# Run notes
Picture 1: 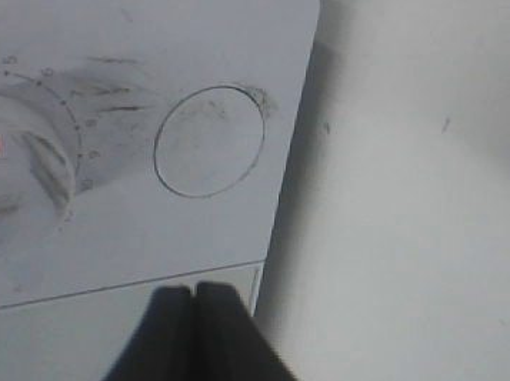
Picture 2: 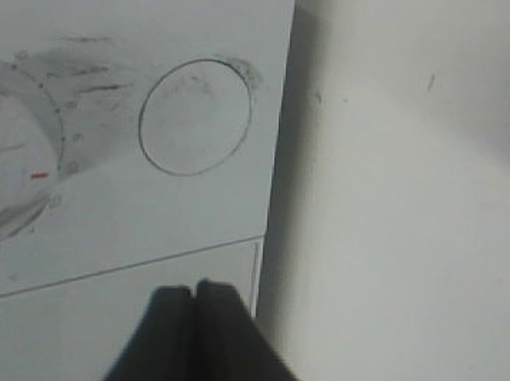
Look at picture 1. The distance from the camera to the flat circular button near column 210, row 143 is 205 millimetres.
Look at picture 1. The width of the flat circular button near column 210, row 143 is 35 millimetres.
